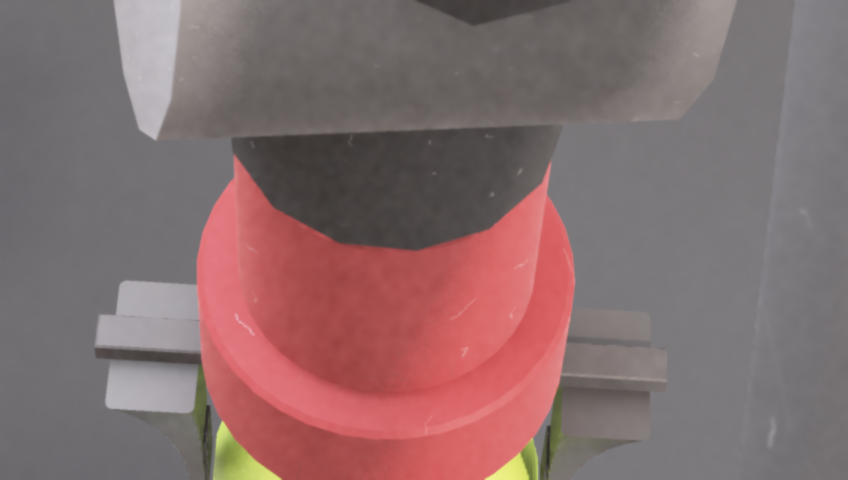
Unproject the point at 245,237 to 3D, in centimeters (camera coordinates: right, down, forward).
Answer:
(-3.7, -0.1, 56.5)

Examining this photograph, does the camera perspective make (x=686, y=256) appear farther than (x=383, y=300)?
Yes

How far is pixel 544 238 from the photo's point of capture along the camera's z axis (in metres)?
0.605

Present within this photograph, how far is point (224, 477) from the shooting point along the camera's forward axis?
68.0 centimetres

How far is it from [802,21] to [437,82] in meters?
0.158

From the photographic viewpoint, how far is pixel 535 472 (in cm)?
69.0

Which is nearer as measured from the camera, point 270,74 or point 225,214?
point 270,74

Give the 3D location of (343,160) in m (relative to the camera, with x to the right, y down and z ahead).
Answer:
(-0.015, -0.015, 0.504)

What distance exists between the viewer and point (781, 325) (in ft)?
1.058

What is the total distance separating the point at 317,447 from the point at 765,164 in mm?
380

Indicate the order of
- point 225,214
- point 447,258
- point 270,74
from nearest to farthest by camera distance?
point 270,74, point 447,258, point 225,214

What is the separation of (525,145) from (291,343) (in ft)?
0.280

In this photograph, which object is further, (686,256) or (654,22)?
(686,256)

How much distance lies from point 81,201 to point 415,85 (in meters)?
0.669

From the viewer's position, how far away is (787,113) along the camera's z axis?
0.316 meters

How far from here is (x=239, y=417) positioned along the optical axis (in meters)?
0.602

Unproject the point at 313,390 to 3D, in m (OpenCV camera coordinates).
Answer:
(-0.023, 0.032, 0.583)

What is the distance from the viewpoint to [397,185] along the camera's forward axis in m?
0.510

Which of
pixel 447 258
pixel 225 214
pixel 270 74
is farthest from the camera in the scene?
pixel 225 214

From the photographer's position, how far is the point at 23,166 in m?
1.126

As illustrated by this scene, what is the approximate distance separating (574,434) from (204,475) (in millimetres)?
103

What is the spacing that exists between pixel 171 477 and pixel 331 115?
2.315ft

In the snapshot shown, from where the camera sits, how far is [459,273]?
0.545 m
